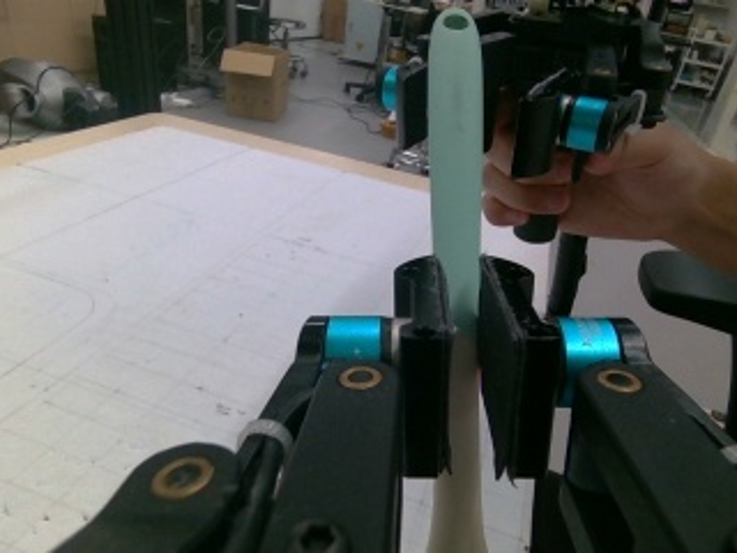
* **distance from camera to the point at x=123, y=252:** 0.39 metres.
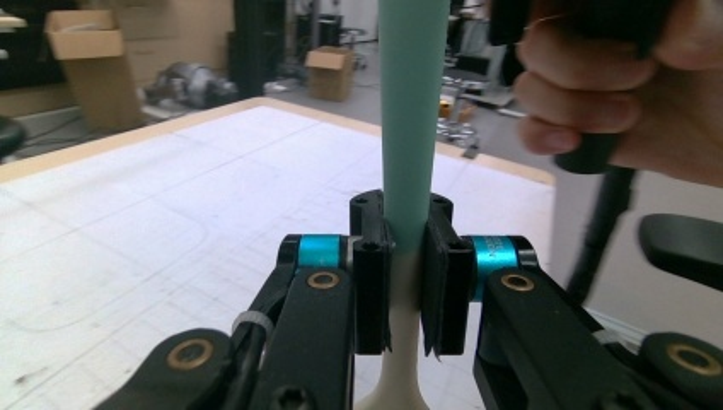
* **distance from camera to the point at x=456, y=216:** 0.41 metres.
